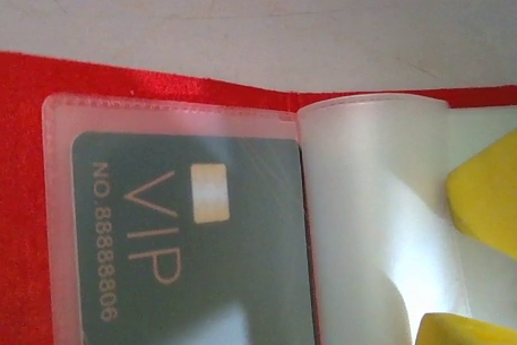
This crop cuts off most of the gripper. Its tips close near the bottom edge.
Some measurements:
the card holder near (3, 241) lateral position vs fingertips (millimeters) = 33 left
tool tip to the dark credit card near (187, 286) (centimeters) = 2
